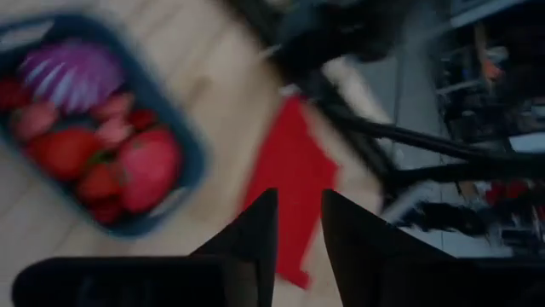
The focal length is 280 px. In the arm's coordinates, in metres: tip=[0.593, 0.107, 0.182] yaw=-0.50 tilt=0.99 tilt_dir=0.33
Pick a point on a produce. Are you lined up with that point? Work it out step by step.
Produce: pixel (103, 145)
Spot straight below the gripper: (161, 222)
Gap right in the picture ~ -0.041 m
Gap up in the picture ~ 0.052 m
Picture right, in the arm's axes = (cos(yaw), sin(yaw)) = (cos(-0.50), sin(-0.50)) = (0.878, -0.479)
Picture up, in the arm's axes = (-sin(yaw), cos(yaw)) = (0.479, 0.878)
Move = gap right * picture right + gap up * picture up = -0.041 * (0.878, -0.479) + 0.052 * (0.479, 0.878) = (-0.011, 0.065) m
Goal = tip + move = (0.593, 0.107) + (-0.011, 0.065) = (0.582, 0.172) m
Distance to move = sqrt((-0.011)**2 + 0.065**2) = 0.066 m
Lined up (within 0.02 m)? 0.066 >= 0.02, so no
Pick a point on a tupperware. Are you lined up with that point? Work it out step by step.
Tupperware: pixel (194, 148)
Spot straight below the gripper: (161, 222)
Gap right in the picture ~ 0.022 m
Gap up in the picture ~ 0.062 m
Picture right, in the arm's axes = (cos(yaw), sin(yaw)) = (cos(-0.50), sin(-0.50)) = (0.878, -0.479)
Picture up, in the arm's axes = (-sin(yaw), cos(yaw)) = (0.479, 0.878)
Move = gap right * picture right + gap up * picture up = 0.022 * (0.878, -0.479) + 0.062 * (0.479, 0.878) = (0.049, 0.044) m
Goal = tip + move = (0.593, 0.107) + (0.049, 0.044) = (0.642, 0.151) m
Distance to move = sqrt(0.049**2 + 0.044**2) = 0.066 m
Lined up (within 0.02 m)? 0.066 >= 0.02, so no
